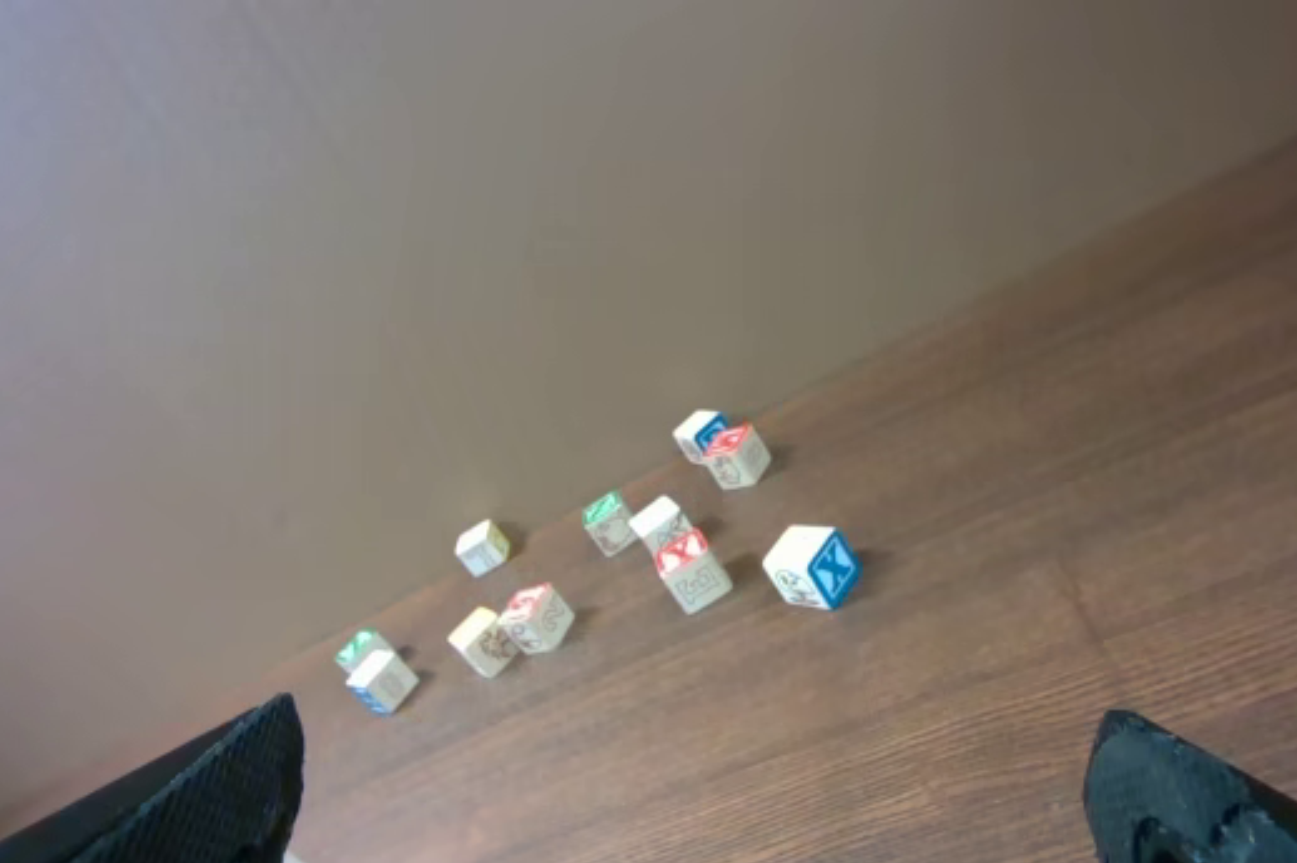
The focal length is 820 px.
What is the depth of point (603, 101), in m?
0.559
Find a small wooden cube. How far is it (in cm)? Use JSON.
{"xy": [538, 615], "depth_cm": 51.7}
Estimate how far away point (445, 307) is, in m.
0.624
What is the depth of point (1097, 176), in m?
0.577
